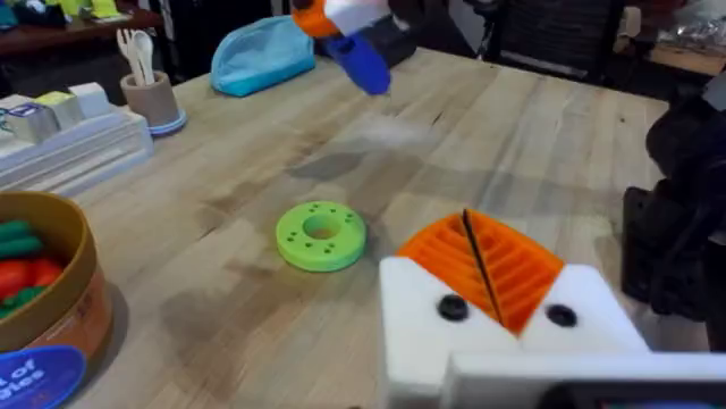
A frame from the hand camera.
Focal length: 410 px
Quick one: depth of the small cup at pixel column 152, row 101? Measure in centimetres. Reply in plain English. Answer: Measured from the camera, the small cup at pixel column 152, row 101 is 53.7 cm away.
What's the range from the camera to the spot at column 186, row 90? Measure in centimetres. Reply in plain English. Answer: Seen from the camera, the spot at column 186, row 90 lies at a depth of 68.8 cm.
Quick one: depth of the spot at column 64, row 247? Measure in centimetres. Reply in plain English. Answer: From where the picture was taken, the spot at column 64, row 247 is about 31.7 cm away.
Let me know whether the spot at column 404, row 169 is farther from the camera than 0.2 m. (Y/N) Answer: Y
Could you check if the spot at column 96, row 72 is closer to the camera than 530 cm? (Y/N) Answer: Y
